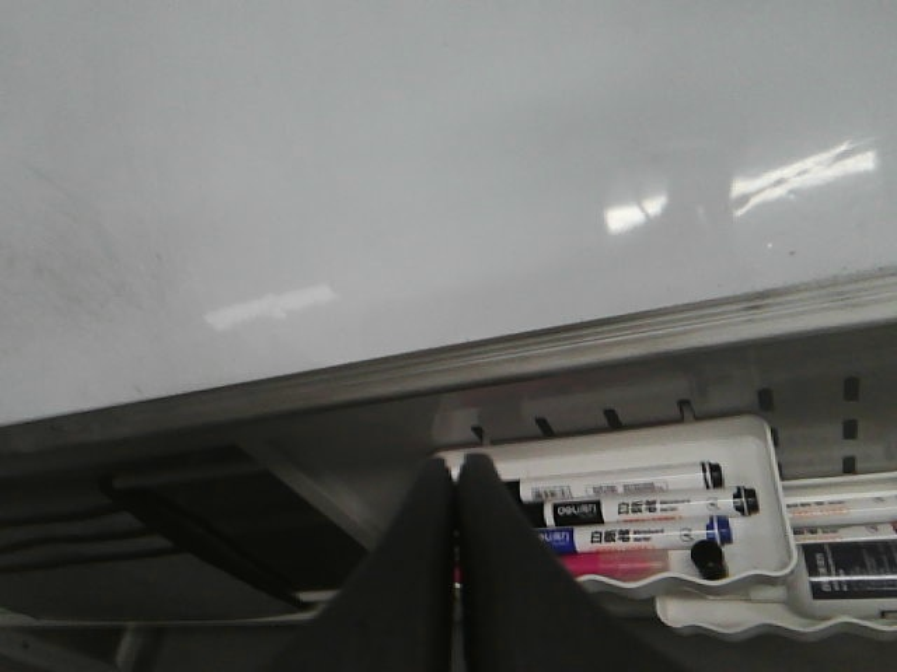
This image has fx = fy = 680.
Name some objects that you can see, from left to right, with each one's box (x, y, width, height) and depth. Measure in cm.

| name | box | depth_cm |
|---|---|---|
| whiteboard | [0, 0, 897, 424] | 31.7 |
| white plastic tray | [440, 416, 357, 182] | 36.0 |
| whiteboard marker | [510, 462, 215, 41] | 38.0 |
| whiteboard marker | [521, 486, 239, 42] | 36.8 |
| whiteboard marker | [535, 517, 198, 37] | 36.9 |
| pink marker | [558, 550, 111, 31] | 37.1 |
| white plastic tray | [656, 472, 241, 169] | 38.1 |
| whiteboard marker | [786, 494, 111, 34] | 41.9 |
| whiteboard marker | [793, 522, 104, 23] | 41.4 |

